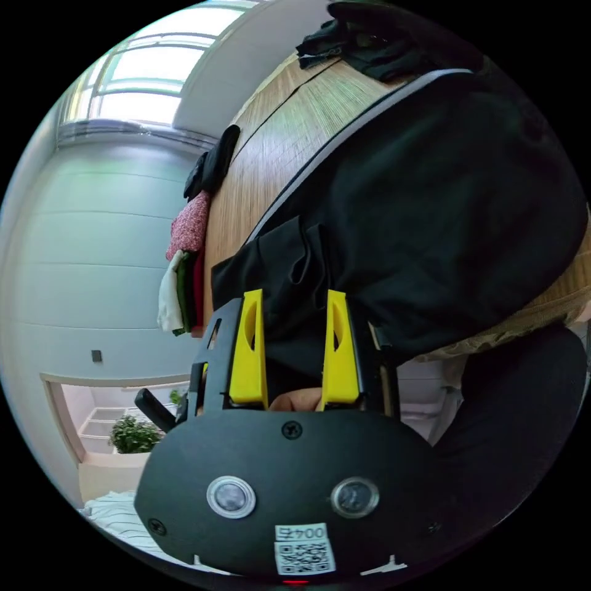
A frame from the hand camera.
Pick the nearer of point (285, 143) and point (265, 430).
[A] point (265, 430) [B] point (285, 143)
A

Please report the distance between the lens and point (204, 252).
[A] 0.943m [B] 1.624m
A

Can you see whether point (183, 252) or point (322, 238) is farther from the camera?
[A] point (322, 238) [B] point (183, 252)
B

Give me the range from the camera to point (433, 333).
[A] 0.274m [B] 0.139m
B

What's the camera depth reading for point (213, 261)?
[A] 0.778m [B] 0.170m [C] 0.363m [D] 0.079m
A

